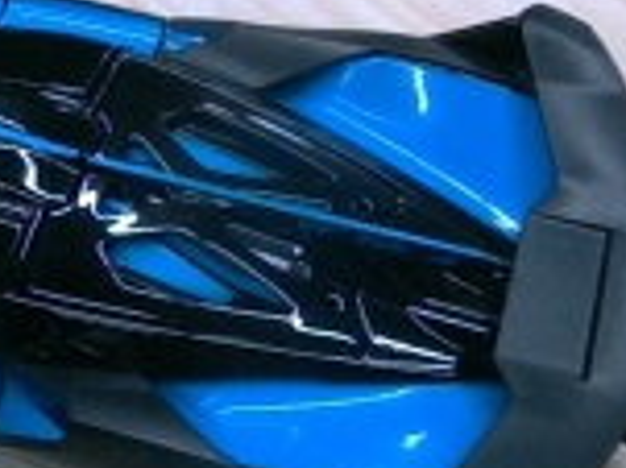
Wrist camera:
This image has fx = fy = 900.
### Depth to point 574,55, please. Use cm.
9.5 centimetres.

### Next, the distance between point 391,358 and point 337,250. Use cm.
1.1 centimetres.

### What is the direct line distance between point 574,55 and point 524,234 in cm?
2.2 centimetres.

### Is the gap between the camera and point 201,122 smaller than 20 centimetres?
Yes.

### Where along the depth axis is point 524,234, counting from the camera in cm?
8.5 centimetres.

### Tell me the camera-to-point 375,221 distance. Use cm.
8.6 centimetres.

